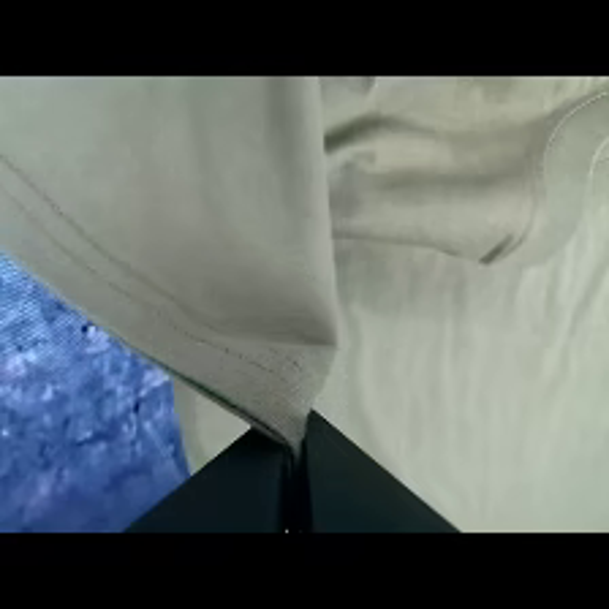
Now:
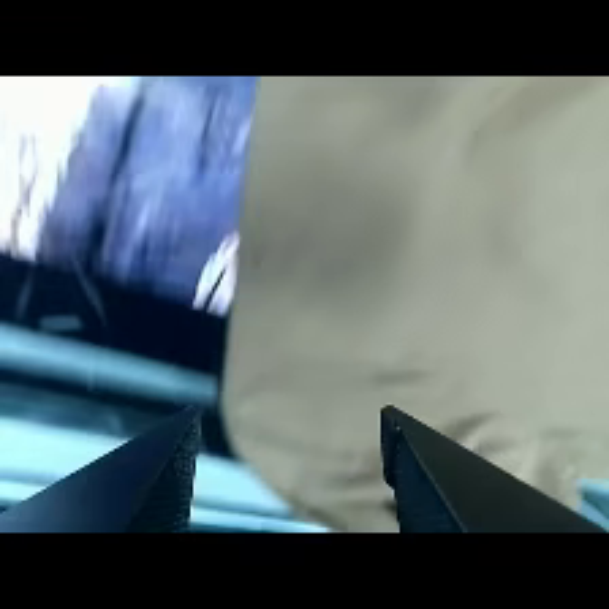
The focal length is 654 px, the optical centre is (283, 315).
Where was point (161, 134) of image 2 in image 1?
out of view
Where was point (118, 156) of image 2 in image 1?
out of view
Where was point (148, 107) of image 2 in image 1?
out of view
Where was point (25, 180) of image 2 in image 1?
out of view
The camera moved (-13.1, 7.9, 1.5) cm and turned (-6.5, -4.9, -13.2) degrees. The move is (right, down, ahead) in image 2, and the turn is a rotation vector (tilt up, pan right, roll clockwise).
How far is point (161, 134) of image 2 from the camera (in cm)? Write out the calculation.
In image 1: out of view, so can't triangulate
Depth by eye ≈ 23.4 cm
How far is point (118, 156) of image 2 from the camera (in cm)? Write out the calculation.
In image 1: out of view, so can't triangulate
Depth by eye ≈ 23.4 cm
